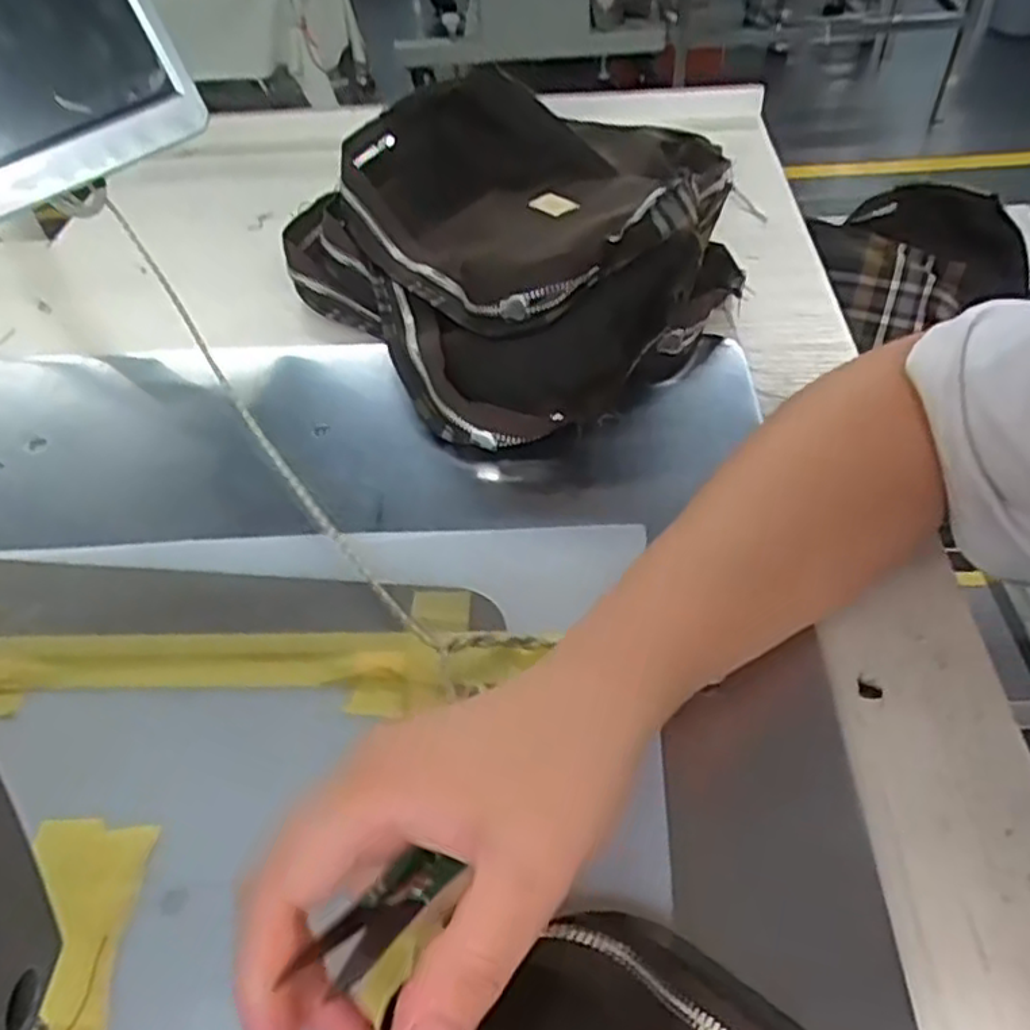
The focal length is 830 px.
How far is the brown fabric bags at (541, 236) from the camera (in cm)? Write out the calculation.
Edges: (427, 428), (716, 145)
Actual span ≈ 23.7 cm
Span in the image = √((716 - 427)² + (428 - 145)²) = 404 px
Distance from the camera = focal length × actual span / span in the image = 830 × 23.7 / 404 = 48.7 cm
